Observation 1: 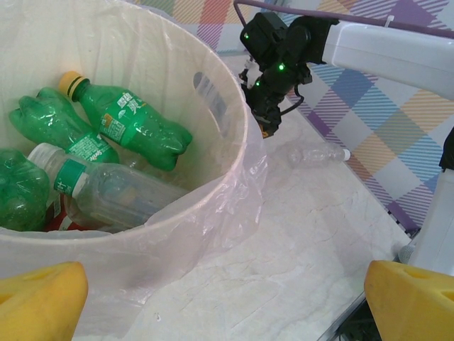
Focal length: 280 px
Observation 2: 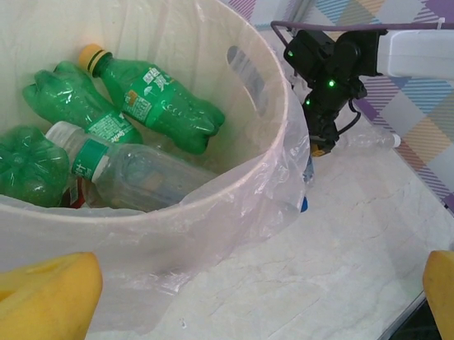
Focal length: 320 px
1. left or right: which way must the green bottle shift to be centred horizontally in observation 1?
right
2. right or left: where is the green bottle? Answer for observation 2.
left
